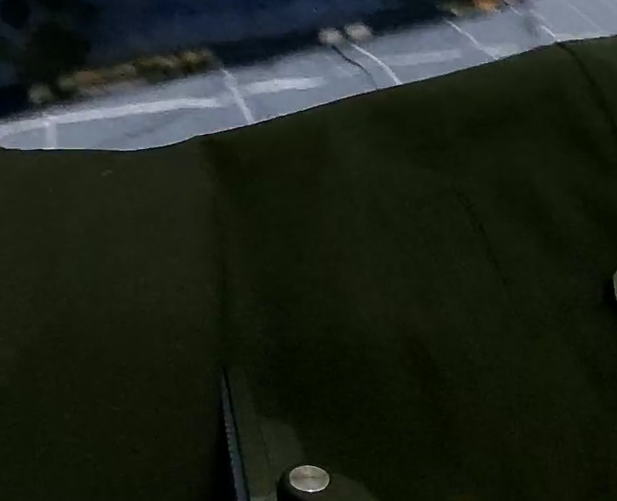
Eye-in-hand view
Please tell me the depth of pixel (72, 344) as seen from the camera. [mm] 118 mm
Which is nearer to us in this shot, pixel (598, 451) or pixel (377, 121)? Pixel (598, 451)
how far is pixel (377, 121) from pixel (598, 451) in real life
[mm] 139 mm
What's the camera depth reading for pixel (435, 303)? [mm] 163 mm
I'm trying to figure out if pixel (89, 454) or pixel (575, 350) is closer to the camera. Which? Pixel (89, 454)
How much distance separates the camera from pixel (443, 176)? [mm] 191 mm
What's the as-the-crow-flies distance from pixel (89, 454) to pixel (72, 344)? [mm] 29 mm
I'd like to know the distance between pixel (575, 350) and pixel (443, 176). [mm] 80 mm
